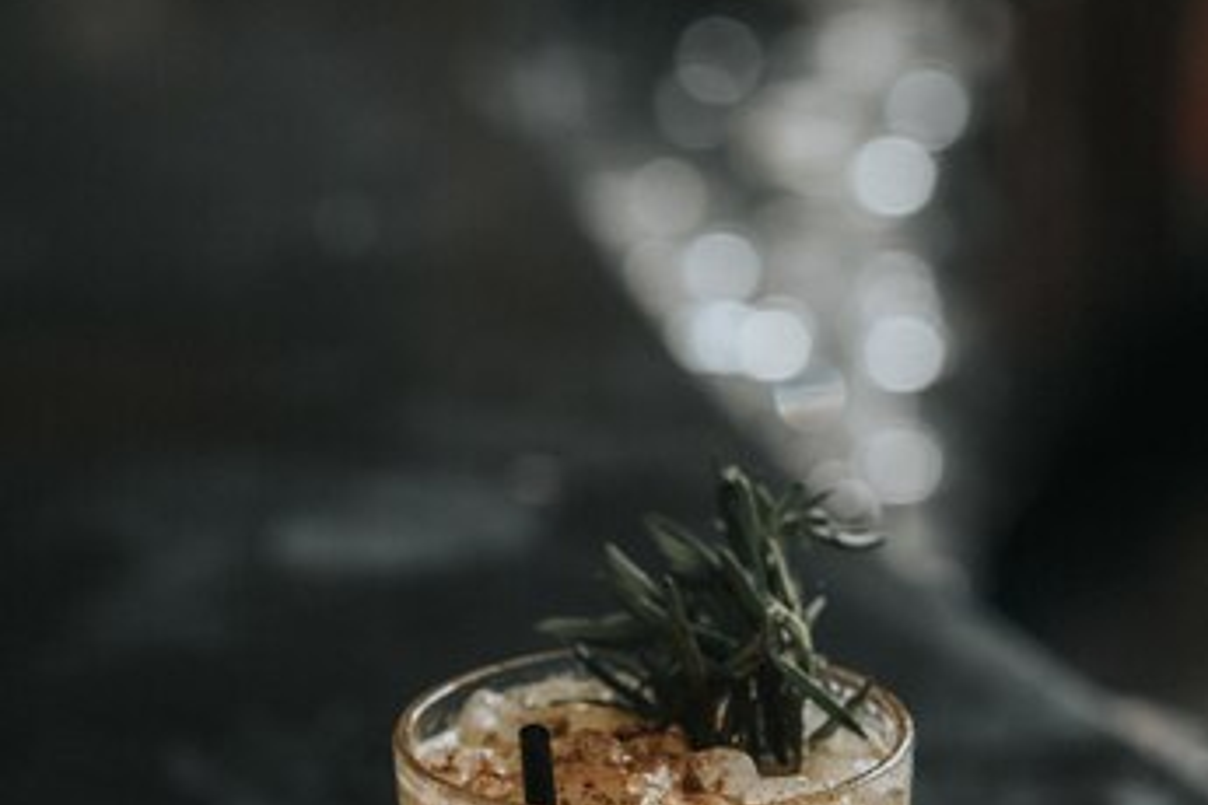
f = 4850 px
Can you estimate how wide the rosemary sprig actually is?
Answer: roughly 4.5 cm
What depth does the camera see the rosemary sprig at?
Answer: roughly 82.3 cm
